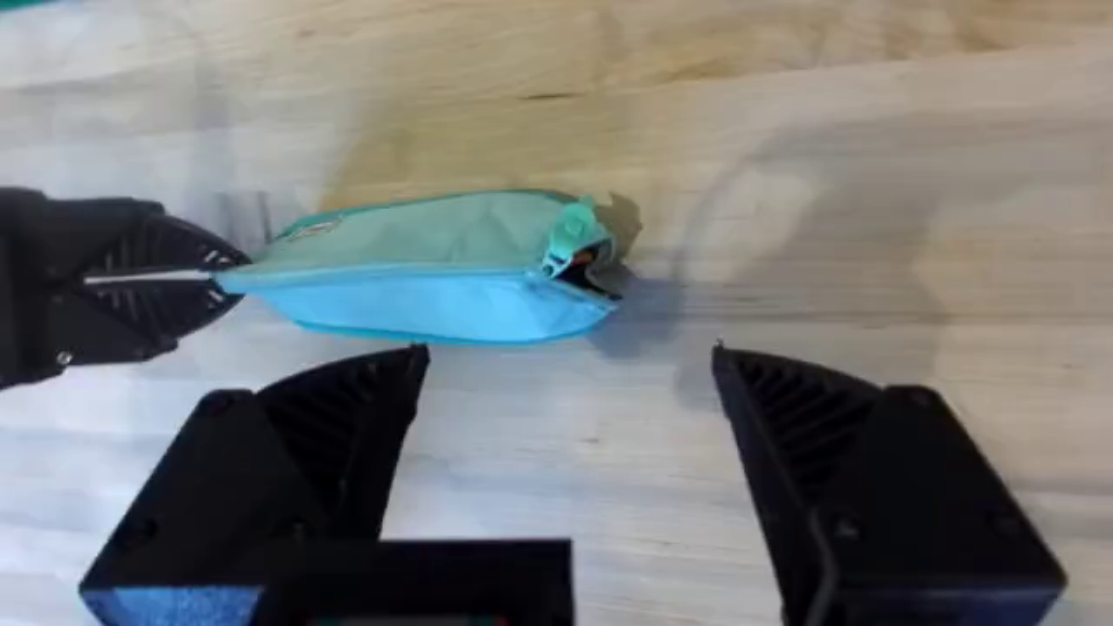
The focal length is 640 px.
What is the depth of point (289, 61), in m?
0.43
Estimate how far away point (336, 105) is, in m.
0.42
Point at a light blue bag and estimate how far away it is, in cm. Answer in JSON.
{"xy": [461, 268], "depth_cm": 31.3}
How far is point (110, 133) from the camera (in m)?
0.48
